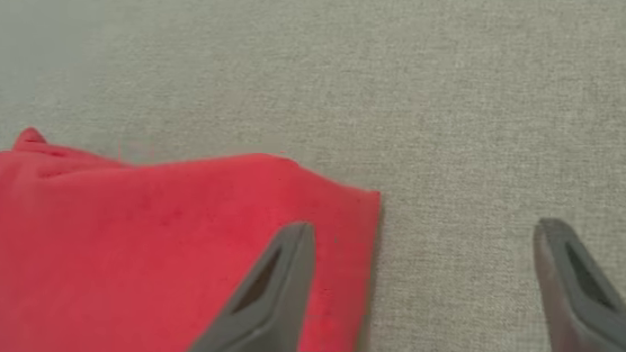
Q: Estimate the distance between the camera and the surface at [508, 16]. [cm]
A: Looks like 27.0 cm.
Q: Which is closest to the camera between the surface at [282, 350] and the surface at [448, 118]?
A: The surface at [282, 350] is nearer.
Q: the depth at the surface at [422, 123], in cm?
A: I'd say 24.3 cm.
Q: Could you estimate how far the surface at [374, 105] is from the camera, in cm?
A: 26.2 cm from the camera.
